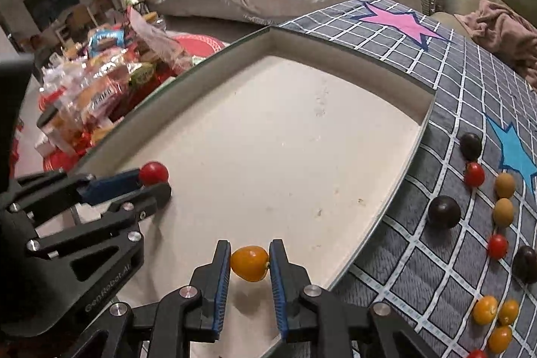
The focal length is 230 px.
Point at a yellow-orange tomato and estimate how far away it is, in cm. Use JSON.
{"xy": [249, 264], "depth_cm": 11.2}
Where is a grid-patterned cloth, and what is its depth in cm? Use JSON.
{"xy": [424, 279], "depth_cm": 11.5}
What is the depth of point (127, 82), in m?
0.48
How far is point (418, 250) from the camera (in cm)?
12.4
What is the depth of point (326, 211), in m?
0.15
